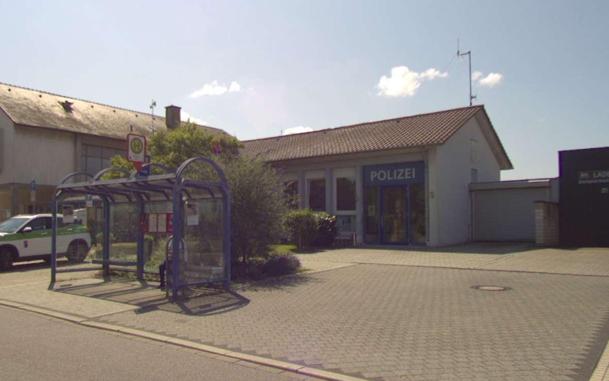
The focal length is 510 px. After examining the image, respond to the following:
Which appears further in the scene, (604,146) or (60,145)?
(60,145)

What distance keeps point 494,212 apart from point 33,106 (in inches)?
1155

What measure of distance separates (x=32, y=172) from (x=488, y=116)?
2628 centimetres

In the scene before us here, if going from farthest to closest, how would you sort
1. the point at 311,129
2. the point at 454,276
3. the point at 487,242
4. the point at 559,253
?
the point at 311,129, the point at 487,242, the point at 559,253, the point at 454,276

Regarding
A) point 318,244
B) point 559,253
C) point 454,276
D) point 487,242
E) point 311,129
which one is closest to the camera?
point 454,276

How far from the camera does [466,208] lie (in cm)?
2464

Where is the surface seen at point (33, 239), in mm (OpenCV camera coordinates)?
(-8412, 1458, 14836)

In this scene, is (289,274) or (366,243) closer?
(289,274)

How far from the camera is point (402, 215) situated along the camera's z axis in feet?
86.0

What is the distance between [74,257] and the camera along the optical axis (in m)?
16.1

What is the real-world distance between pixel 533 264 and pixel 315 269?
224 inches

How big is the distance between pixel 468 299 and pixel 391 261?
21.1 ft

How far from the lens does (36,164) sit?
100 feet

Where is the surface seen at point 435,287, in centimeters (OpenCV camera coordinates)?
(254, 187, 1055)

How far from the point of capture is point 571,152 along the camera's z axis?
23.2 m

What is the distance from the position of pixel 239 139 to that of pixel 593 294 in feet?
52.3

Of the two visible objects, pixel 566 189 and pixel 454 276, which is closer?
pixel 454 276

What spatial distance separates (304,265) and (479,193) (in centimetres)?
1359

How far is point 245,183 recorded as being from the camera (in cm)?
1254

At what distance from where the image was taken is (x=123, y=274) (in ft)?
41.2

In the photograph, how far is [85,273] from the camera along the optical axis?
13.1 meters

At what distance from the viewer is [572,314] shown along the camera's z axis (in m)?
8.08

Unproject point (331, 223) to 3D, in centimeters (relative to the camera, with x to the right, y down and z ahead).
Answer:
(109, 137, 2194)
